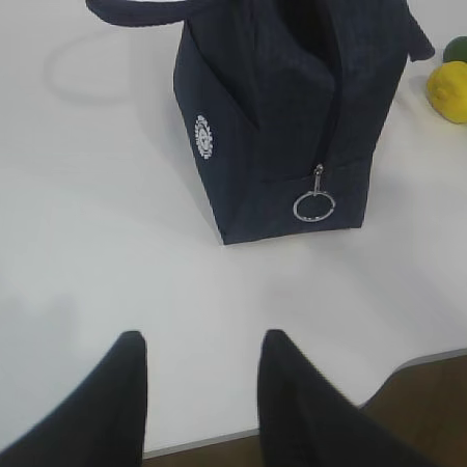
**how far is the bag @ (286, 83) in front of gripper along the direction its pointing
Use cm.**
21.6 centimeters

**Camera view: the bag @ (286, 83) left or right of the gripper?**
right

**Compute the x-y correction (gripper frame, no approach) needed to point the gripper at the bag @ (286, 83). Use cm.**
right by 5.2 centimeters, then up by 4.6 centimeters

